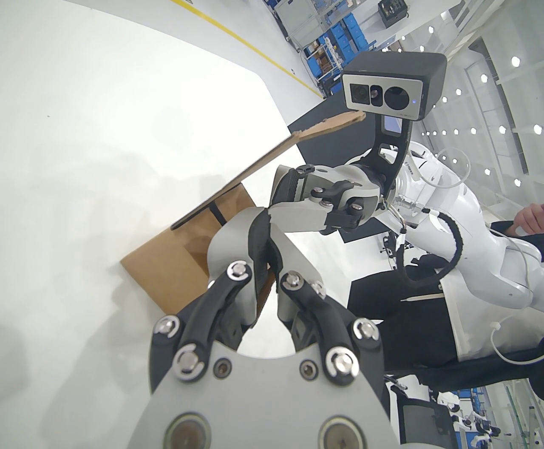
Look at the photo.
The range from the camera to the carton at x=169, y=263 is 15.0 centimetres.
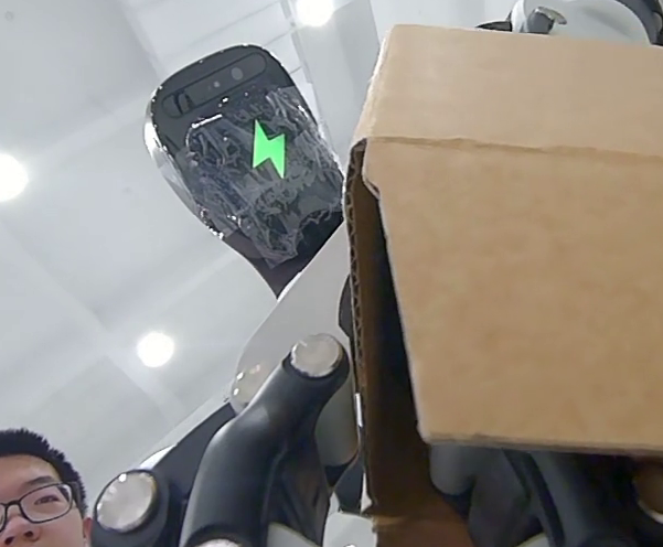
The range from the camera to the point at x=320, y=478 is 8.8 centimetres.
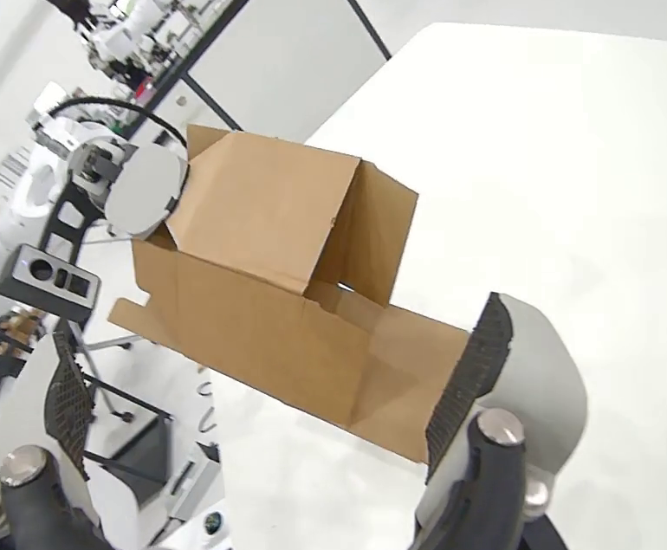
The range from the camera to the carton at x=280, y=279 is 21.8 centimetres.
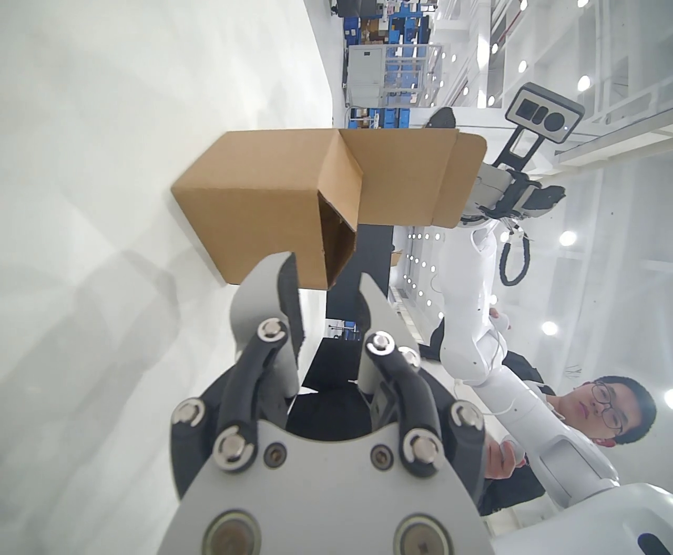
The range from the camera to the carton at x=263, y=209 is 13.3 centimetres.
